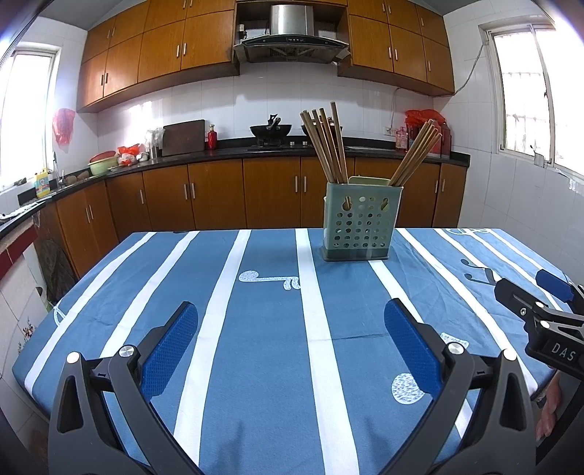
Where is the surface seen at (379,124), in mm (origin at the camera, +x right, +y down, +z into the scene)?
(831, -1065, 1833)

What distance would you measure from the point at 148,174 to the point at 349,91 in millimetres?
1807

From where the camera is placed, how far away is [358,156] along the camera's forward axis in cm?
141.6

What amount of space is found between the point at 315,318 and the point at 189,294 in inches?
7.36

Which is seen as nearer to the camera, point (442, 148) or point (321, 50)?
point (321, 50)

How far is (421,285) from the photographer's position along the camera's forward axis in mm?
318

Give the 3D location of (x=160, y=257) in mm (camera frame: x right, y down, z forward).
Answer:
(-266, 40, 402)

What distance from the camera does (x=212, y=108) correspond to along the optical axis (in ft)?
5.416

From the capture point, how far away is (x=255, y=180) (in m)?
1.417

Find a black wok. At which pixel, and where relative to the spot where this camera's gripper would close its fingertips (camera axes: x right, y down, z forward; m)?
[271,130], offset (-0.137, -0.771, 1.299)

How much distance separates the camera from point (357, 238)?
38.4 centimetres

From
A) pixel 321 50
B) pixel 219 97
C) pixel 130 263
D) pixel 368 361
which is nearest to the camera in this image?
pixel 368 361

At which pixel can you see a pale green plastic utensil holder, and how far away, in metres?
[360,223], 0.372 metres

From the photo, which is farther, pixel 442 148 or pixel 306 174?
pixel 442 148

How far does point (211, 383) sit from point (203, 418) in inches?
1.63

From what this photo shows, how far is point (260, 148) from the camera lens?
149.8cm

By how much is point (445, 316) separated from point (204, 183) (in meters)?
1.457

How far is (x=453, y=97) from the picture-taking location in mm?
1429

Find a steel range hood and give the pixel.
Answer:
(292, 27)

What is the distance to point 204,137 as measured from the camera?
5.588 feet
